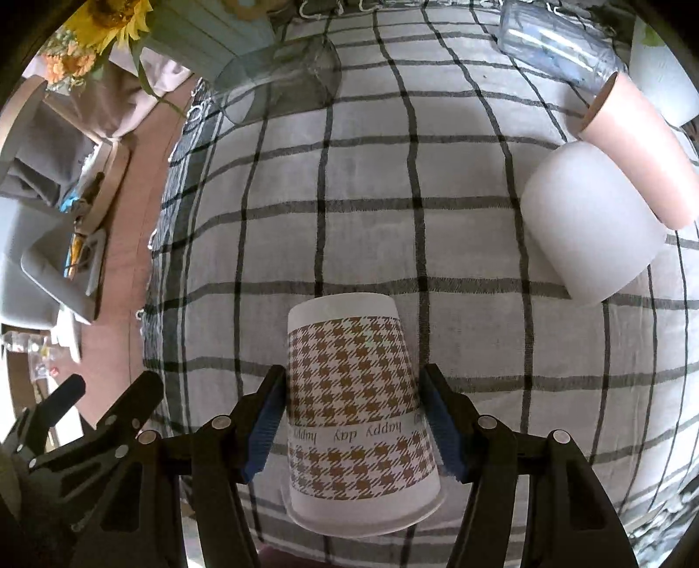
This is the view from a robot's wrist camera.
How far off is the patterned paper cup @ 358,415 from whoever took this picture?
8.6 cm.
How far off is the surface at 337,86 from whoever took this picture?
17.4 cm.
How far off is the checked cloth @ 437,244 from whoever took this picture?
14.0 cm.
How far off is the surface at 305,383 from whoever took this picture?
9.5 cm.
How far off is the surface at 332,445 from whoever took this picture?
8.3 cm.
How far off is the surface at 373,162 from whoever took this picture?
15.6 cm.
